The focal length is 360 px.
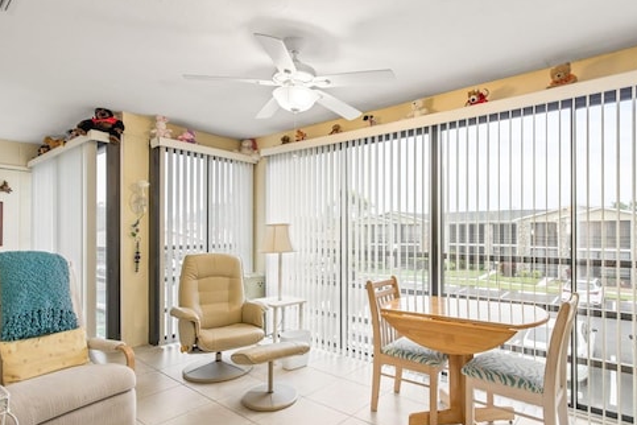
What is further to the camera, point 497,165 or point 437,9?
point 497,165

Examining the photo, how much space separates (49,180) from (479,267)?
17.6 ft

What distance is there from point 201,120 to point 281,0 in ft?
8.21

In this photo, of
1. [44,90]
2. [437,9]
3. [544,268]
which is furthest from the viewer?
[44,90]

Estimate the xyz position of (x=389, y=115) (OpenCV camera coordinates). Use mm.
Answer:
(734, -966, 3622)

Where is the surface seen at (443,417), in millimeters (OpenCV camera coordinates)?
(814, 1328, 2178)

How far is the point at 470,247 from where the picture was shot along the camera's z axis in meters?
2.83

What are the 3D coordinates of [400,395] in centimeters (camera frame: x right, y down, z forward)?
(65, 143, 268)

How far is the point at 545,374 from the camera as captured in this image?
5.71 ft

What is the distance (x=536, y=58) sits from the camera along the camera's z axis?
2.51 metres

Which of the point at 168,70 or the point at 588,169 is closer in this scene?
the point at 588,169

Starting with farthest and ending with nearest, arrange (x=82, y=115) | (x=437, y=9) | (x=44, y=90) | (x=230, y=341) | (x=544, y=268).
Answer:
(x=82, y=115), (x=44, y=90), (x=230, y=341), (x=544, y=268), (x=437, y=9)

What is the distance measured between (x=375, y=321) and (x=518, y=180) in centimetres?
151

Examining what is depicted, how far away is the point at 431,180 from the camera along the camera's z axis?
10.3 ft

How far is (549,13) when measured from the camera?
6.65 feet

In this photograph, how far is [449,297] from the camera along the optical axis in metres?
2.83

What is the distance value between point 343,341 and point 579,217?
2.44m

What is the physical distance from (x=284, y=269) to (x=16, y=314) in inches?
99.2

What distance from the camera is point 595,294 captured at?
2213 millimetres

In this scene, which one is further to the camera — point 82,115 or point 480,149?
point 82,115

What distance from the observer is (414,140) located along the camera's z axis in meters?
3.28

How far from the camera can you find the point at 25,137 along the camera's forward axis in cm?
528

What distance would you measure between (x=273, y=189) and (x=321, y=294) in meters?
1.48
